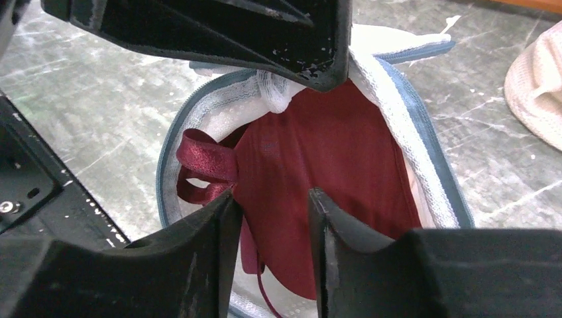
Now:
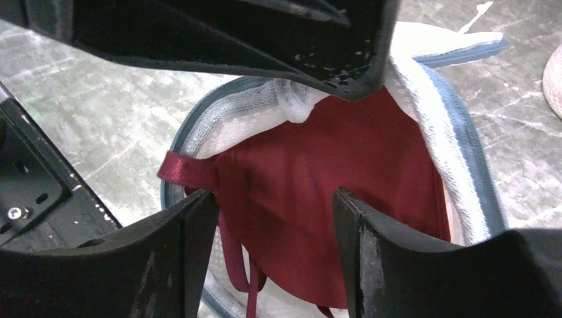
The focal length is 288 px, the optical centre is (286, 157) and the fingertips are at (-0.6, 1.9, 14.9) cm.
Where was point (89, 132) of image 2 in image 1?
[81, 130]
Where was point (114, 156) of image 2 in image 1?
[106, 153]
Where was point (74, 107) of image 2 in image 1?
[66, 106]
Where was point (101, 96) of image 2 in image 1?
[94, 96]
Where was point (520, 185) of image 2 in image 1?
[485, 181]
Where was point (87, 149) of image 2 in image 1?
[78, 146]
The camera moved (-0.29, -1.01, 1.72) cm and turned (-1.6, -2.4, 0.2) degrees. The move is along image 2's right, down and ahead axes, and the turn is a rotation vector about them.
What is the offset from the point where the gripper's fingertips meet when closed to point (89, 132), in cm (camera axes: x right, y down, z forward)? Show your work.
In image 1: (81, 130)
Lens distortion: small
Without the rotation = (81, 130) rotated by (1.6, 2.4, -0.2) degrees = (98, 123)
Disparity in x = 98 - 89 = 9 px, too small to triangulate
Estimated depth ≈ 26.7 cm
Right of the camera ≈ -18.4 cm
Down from the camera ≈ -2.4 cm
From the fingertips = (right, down, depth) - fingertips = (-18.4, -2.4, 26.7) - (-0.6, 1.9, 14.9) = (-17.8, -4.3, 11.8) cm
Between the fingers? no
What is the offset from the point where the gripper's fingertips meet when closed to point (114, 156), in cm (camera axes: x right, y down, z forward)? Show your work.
In image 1: (106, 153)
Lens distortion: small
Without the rotation = (106, 153) rotated by (1.6, 2.4, -0.2) degrees = (122, 146)
Disparity in y = 146 - 156 = -10 px
Pixels from centre = 146 - 157 = -11 px
Depth = (focal length * move down - pixels from centre * move ahead) / disparity = (288 * (-1.01) - (-11) * 1.72) / (-10) = (-290.88 - (-18.92)) / (-10) = -271.96 / (-10) = 27.2 cm
Right of the camera = (x - centre x) * depth / focal length = (114 - 286) * 27.2 / 288 = -16.2 cm
Down from the camera = (y - centre y) * depth / focal length = (156 - 157) * 27.2 / 288 = -0.1 cm
From the fingertips = (right, down, depth) - fingertips = (-16.2, -0.1, 27.2) - (-0.6, 1.9, 14.9) = (-15.6, -2.0, 12.3) cm
Between the fingers? no
